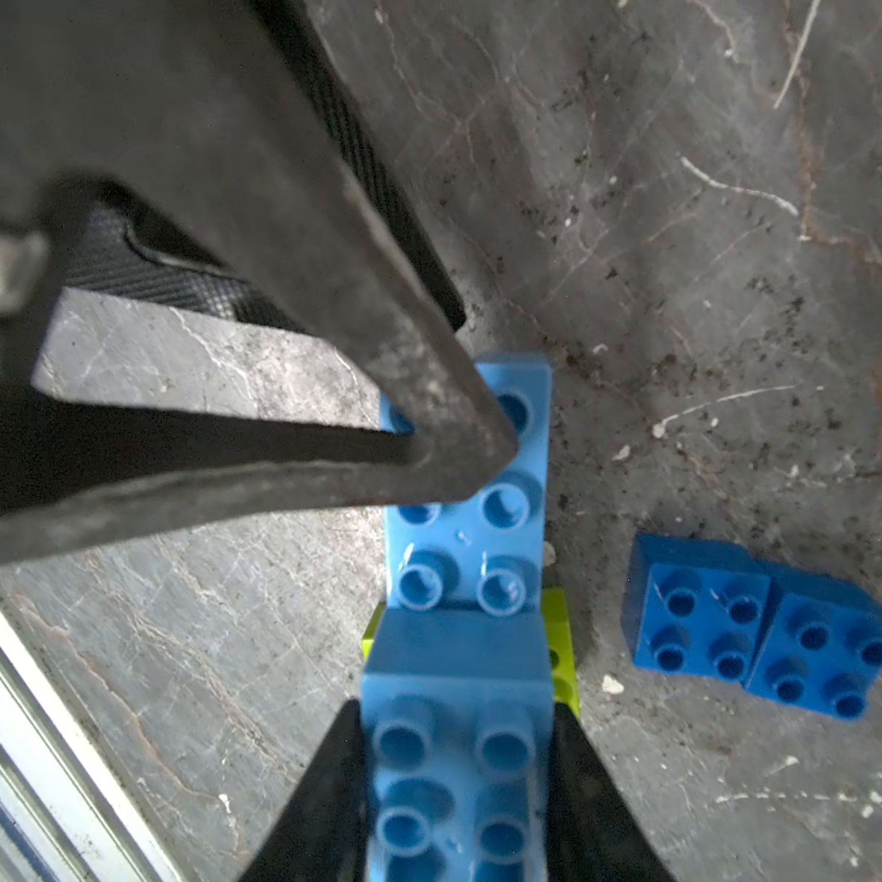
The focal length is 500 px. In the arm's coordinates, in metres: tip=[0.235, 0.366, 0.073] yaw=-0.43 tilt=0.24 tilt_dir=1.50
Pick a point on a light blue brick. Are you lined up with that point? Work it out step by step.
Light blue brick: at (455, 762)
Spot straight below the gripper: (469, 725)
Error right in the picture ≈ -0.002 m
Error up in the picture ≈ 0.004 m
Picture right, in the arm's axes = (cos(yaw), sin(yaw)) = (cos(-0.43), sin(-0.43)) = (0.909, -0.417)
Picture up, in the arm's axes = (-sin(yaw), cos(yaw)) = (0.417, 0.909)
Move = error right · picture right + error up · picture up = -0.002 · (0.909, -0.417) + 0.004 · (0.417, 0.909) = (0.000, 0.004) m
New position = tip + move = (0.235, 0.366) + (0.000, 0.004) = (0.235, 0.370) m
Length of the move = √(0.000² + 0.004²) = 0.004 m
Lined up (within 0.02 m)? 0.004 < 0.02, so yes
